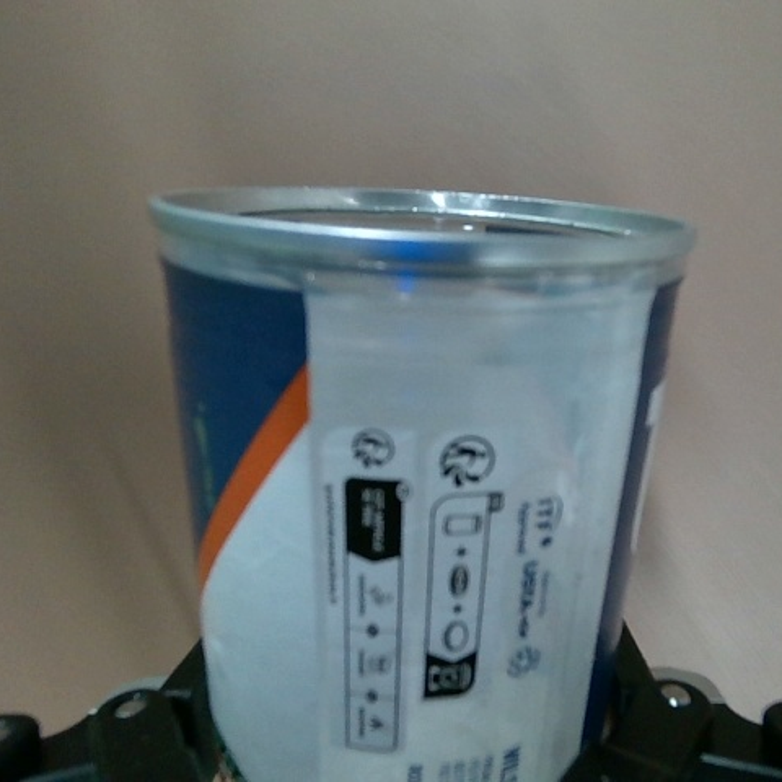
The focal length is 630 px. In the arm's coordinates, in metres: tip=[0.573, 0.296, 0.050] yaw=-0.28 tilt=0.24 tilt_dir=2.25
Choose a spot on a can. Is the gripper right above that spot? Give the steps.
Can: at (427, 489)
Where the gripper would land: (421, 623)
Error right in the picture ≈ 0.022 m
Error up in the picture ≈ 0.046 m
Picture right, in the arm's axes = (cos(yaw), sin(yaw)) = (cos(-0.28), sin(-0.28)) = (0.961, -0.276)
Picture up, in the arm's axes = (-sin(yaw), cos(yaw)) = (0.276, 0.961)
Move = error right * picture right + error up * picture up = 0.022 * (0.961, -0.276) + 0.046 * (0.276, 0.961) = (0.034, 0.038) m
Goal = tip + move = (0.573, 0.296) + (0.034, 0.038) = (0.607, 0.334) m
Length of the move = sqrt(0.034^2 + 0.038^2) = 0.051 m
Lined up (within 0.02 m)? 0.051 >= 0.02, so no
